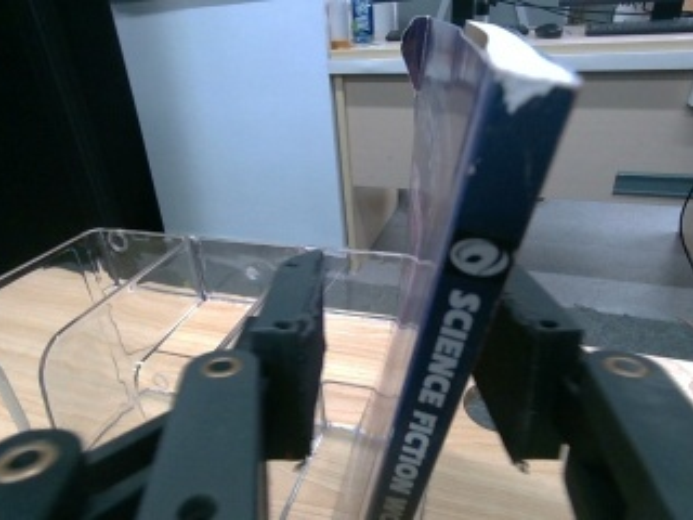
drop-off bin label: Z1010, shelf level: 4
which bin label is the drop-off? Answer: Bin Z1010
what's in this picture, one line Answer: A close-up of dark gripper fingers around an item with printed text on its spine, with a clear compartment bin and a desk behind.
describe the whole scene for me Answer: Dark gripper fingers are on either side of an upright item with a dark blue spine and a clear, worn side. A clear divided bin sits behind on a light wood-look surface. Further back there's a pale blue panel and a desk with a few items on it.
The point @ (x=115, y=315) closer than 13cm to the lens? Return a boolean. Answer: false
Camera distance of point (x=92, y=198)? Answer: 141cm
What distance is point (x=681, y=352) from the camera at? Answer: 125cm
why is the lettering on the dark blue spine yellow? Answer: The lettering on the spine is white, not yellow.
